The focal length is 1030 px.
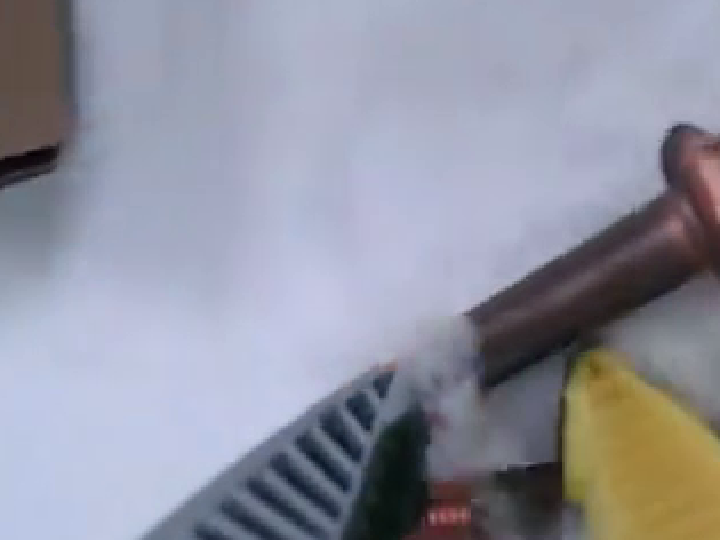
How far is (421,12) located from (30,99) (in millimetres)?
54

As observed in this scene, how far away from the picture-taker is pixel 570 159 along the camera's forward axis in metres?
0.120

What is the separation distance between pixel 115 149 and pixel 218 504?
65 millimetres

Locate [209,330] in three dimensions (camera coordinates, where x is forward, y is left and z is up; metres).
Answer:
(0.154, 0.022, -0.009)

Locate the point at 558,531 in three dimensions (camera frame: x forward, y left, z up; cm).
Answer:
(13.4, -2.6, -3.4)

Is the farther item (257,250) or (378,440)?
(257,250)

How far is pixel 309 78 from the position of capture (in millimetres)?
133

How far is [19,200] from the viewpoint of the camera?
0.531 feet

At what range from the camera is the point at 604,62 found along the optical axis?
11.5 centimetres

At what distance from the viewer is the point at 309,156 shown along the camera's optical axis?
0.449 ft

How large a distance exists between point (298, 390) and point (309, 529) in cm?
4.8

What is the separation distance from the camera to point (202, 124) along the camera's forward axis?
0.143m

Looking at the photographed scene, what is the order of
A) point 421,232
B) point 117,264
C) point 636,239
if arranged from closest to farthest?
point 636,239
point 421,232
point 117,264

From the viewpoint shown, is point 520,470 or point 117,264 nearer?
point 520,470

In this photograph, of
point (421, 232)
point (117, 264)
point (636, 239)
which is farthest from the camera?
point (117, 264)

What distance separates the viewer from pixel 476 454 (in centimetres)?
13.1

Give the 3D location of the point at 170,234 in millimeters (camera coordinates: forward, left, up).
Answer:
(152, 27, 5)

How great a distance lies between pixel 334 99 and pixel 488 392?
4.2cm

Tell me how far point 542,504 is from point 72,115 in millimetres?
84

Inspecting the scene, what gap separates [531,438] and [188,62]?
0.220ft

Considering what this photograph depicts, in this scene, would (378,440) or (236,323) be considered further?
(236,323)

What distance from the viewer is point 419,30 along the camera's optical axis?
0.406 ft

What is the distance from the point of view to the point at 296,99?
0.135 metres
